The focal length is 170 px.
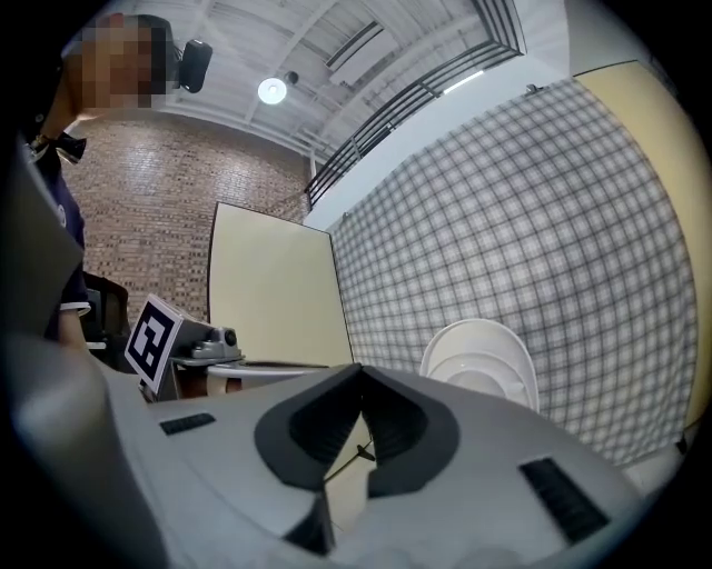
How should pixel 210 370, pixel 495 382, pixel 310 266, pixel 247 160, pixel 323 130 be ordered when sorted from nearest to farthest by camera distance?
pixel 210 370
pixel 495 382
pixel 310 266
pixel 247 160
pixel 323 130

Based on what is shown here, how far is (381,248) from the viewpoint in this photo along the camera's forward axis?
36.74 inches

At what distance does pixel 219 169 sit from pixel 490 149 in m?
3.491

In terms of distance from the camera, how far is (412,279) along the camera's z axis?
2.563ft

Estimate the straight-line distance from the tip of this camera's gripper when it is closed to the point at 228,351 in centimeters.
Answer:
12.8

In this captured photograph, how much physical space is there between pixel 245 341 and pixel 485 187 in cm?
128.1

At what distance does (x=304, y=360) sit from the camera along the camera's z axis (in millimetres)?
933

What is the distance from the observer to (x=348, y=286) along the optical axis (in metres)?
1.190

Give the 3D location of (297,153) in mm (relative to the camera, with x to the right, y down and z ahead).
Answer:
(-1388, -3017, 3229)

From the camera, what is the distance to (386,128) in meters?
1.729

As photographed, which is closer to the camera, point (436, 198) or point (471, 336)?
point (471, 336)

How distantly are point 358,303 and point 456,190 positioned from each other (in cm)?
84.5

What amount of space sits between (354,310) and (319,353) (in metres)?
0.370

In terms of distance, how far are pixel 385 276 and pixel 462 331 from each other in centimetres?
53.3

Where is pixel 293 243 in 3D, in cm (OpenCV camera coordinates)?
(-43.3, -26.3, 107.8)

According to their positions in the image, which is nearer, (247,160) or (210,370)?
(210,370)

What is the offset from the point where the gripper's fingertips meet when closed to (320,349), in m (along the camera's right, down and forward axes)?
(-0.227, 0.383, 0.925)

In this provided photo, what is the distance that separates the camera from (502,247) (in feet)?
1.598

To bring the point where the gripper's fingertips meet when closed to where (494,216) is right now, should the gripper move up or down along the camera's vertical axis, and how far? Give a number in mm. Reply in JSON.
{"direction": "up", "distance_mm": 302}

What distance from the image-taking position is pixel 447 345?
46.1 cm

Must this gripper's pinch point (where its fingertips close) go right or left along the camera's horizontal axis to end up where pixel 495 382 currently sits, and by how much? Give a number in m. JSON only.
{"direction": "right", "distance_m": 0.393}

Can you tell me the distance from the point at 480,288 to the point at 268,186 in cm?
340.9

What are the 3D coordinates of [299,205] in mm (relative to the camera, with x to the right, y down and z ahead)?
(-1102, -1499, 2967)

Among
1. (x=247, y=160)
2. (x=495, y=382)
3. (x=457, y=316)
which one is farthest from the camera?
(x=247, y=160)

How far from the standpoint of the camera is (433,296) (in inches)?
27.39

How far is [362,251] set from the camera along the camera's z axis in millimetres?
1063
